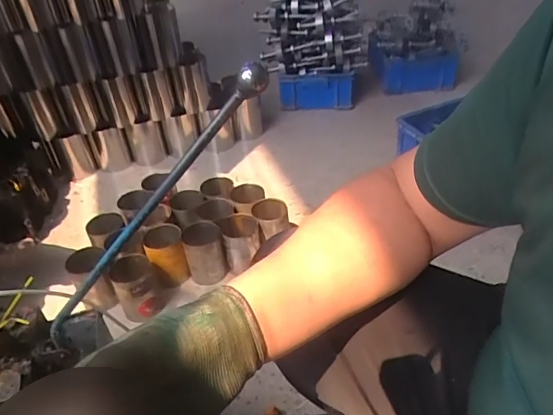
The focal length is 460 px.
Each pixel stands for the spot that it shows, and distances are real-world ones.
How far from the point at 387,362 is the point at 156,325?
0.263 metres

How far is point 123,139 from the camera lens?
1632 mm

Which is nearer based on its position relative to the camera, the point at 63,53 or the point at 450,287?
the point at 450,287

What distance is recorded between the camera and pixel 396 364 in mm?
446

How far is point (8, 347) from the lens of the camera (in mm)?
575

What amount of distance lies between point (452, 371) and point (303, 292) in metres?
0.194

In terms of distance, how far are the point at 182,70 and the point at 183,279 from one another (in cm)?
76.3

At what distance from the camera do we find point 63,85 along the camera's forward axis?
4.910ft

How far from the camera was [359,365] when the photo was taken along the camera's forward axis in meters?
0.446

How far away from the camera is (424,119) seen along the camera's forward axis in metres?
1.525

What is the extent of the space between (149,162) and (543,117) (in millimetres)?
1611

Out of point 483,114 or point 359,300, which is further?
point 359,300

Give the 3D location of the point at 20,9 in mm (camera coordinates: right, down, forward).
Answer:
(-742, -574, 1340)

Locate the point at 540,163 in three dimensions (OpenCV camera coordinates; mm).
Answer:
(157, -26, 275)

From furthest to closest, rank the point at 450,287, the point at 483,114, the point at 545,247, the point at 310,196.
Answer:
the point at 310,196, the point at 450,287, the point at 483,114, the point at 545,247

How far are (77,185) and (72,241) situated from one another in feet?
0.985

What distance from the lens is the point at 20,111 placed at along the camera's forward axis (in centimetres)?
148.7

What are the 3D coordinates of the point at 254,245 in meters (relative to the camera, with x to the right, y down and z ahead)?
(-0.054, 0.093, 1.130)

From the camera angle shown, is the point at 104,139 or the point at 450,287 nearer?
the point at 450,287

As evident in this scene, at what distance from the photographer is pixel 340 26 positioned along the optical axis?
1603 millimetres

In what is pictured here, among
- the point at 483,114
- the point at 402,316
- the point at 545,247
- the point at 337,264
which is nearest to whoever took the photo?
the point at 545,247

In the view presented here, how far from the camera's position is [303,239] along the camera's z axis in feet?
1.291

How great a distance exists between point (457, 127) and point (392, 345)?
0.215 m
